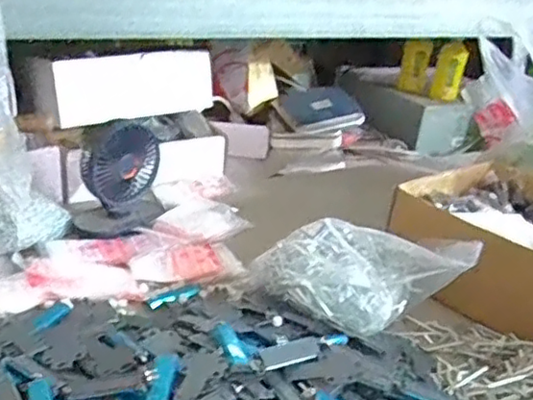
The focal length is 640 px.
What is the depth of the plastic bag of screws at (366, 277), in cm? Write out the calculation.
Edge pixels: (250, 279), (482, 243)
Real span ≈ 28.5 cm
Span in the image = sqrt((482 - 250)^2 + (279 - 243)^2) = 235 px
Distance = focal length * real span / span in the image = 640 * 28.5 / 235 = 77.6 cm
